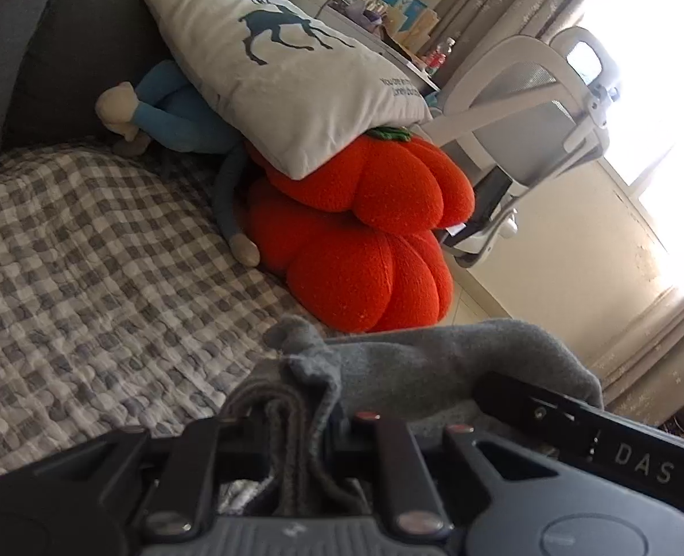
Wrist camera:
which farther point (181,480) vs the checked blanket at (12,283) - the checked blanket at (12,283)
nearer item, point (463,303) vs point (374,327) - point (374,327)
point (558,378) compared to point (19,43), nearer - point (558,378)
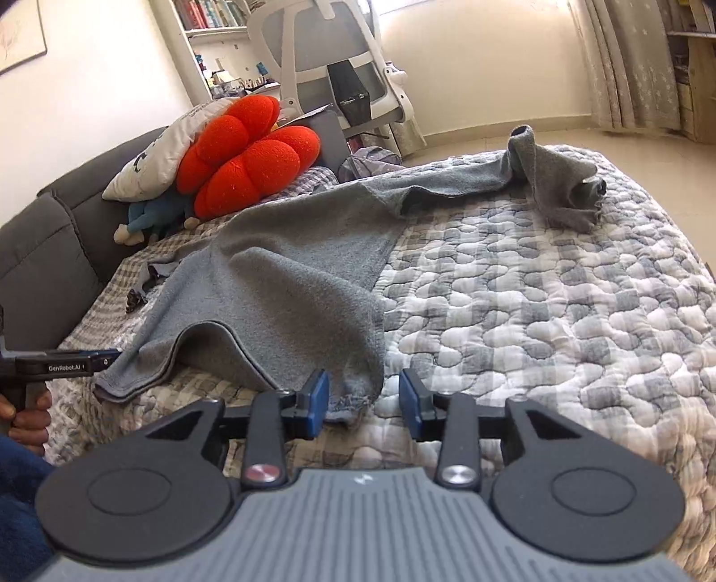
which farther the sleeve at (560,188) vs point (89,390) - point (89,390)
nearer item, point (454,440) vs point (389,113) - point (454,440)
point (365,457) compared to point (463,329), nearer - point (365,457)
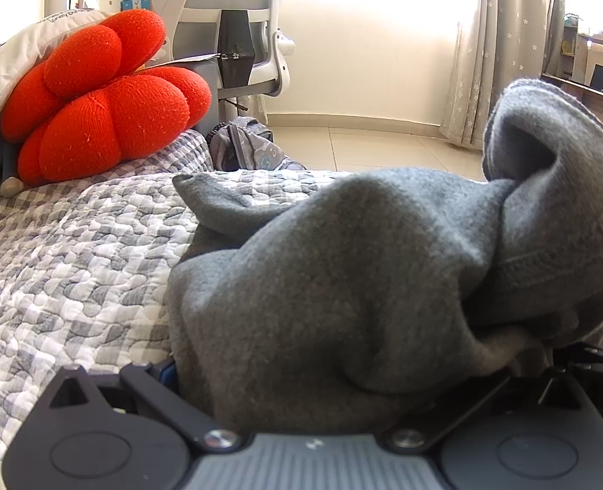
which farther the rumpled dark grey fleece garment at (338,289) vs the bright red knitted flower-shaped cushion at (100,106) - the bright red knitted flower-shaped cushion
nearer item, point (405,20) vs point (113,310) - point (113,310)
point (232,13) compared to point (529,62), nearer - point (232,13)
